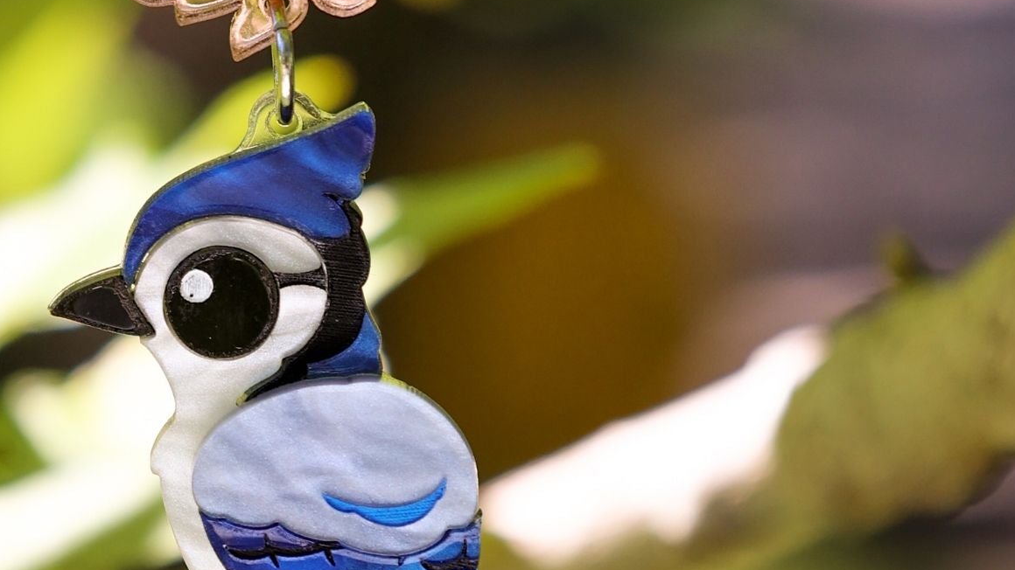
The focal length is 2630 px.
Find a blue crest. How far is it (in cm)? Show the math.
Location: (268, 186)
Edge pixels: (128, 233), (373, 146)
Span in pixels = √((373 − 128)² + (233 − 146)²) = 260 px
Real span ≈ 1.4 cm
Distance from the camera = focal length × real span / span in pixels = 2630 × 1.4 / 260 = 14.2 cm
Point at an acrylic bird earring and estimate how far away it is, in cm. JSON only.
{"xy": [306, 401], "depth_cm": 14.1}
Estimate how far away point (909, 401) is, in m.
0.173
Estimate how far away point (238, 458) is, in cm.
14.1
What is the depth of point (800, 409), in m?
0.183
